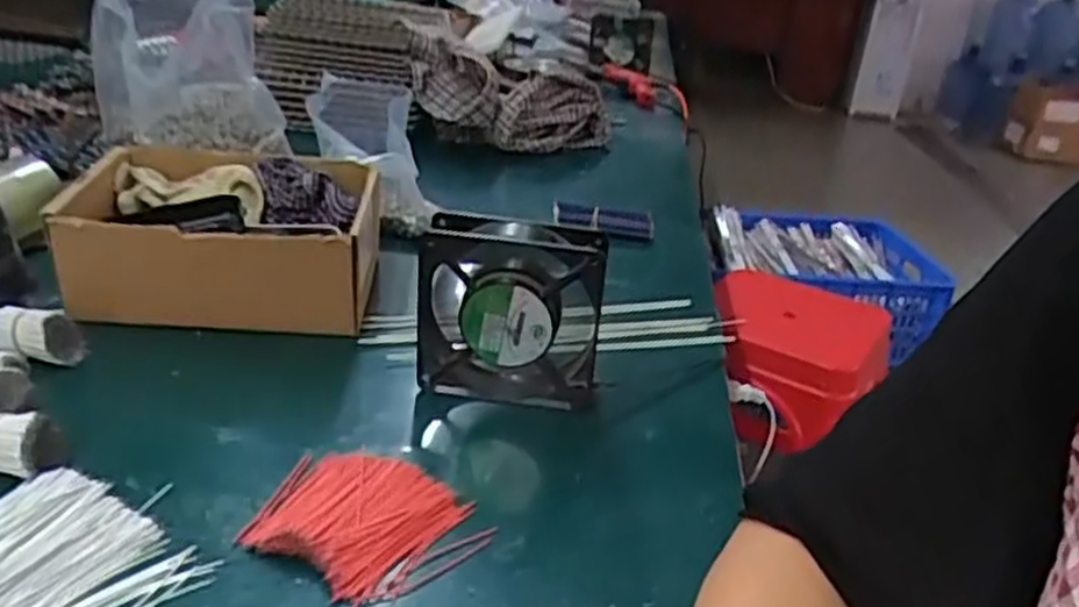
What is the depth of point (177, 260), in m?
0.658
